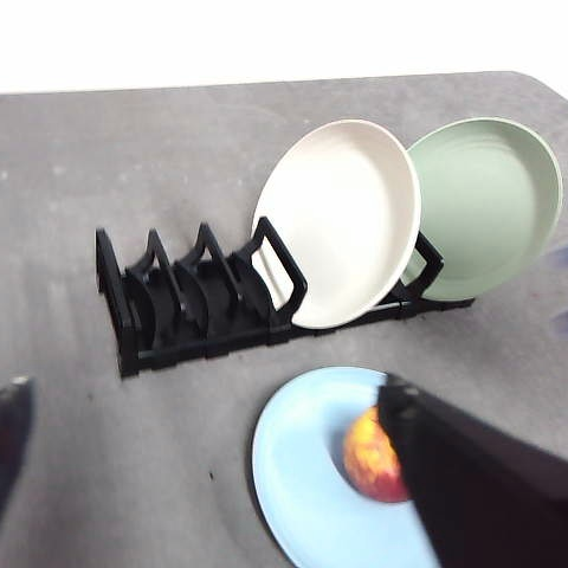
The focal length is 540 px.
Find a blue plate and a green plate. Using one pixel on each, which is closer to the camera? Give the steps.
Blue plate: at (326, 525), depth ≈ 41.4 cm
Green plate: at (489, 176), depth ≈ 56.7 cm
Compare the depths: 41.4 < 56.7
Closer to the camera: blue plate
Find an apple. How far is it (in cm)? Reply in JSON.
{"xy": [370, 462], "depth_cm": 40.9}
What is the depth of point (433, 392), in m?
0.522
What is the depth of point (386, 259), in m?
0.465
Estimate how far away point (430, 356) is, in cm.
55.1
